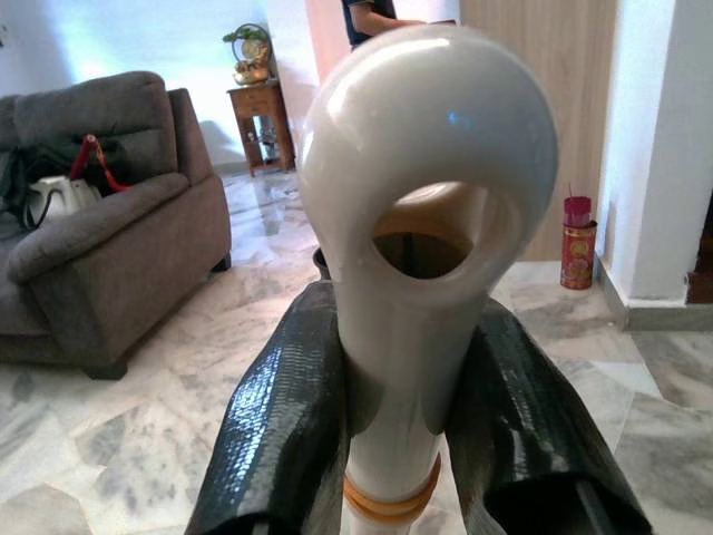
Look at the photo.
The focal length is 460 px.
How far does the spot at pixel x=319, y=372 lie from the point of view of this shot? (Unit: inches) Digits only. 2.5
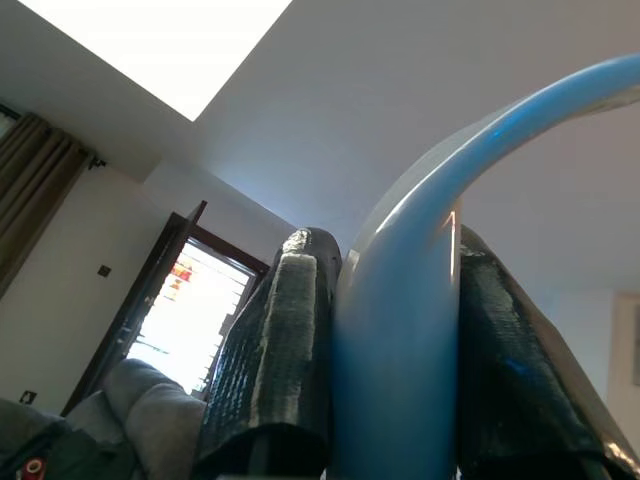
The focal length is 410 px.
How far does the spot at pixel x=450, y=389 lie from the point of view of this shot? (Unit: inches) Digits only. 2.4
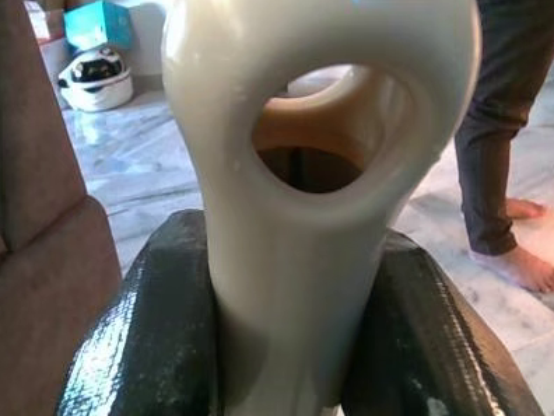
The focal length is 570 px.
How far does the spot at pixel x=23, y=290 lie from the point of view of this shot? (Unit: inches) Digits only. 34.5
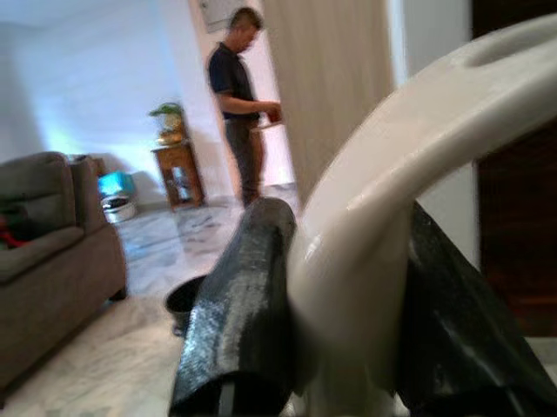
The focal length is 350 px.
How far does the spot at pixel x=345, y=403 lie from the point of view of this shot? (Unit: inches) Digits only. 2.6
